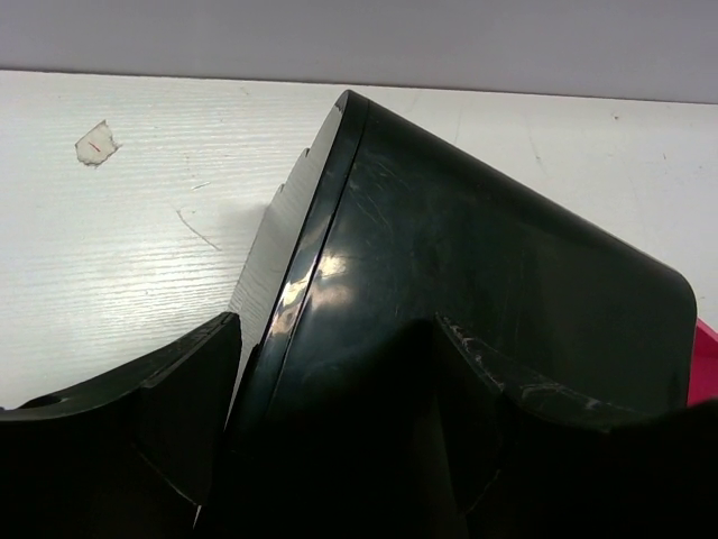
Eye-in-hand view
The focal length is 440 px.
What's the difference between how far pixel (473,110) is and how far pixel (398,28) is from the camera?
A) 21cm B) 10cm
Answer:
B
What's the z-distance of pixel (675,129) from the camera?
A) 51cm B) 110cm C) 11cm D) 24cm
Answer:
A
Taking depth into account, what's the distance between pixel (600,209) and pixel (398,28)?
A) 28cm B) 39cm
Answer:
A
Out of pixel (689,335) and pixel (336,179), which one is the farther away?
A) pixel (689,335) B) pixel (336,179)
Answer:
A
Need the camera-distance difference: pixel (600,209) minus pixel (79,467).
A) 18cm B) 9cm C) 79cm D) 38cm
Answer:
D
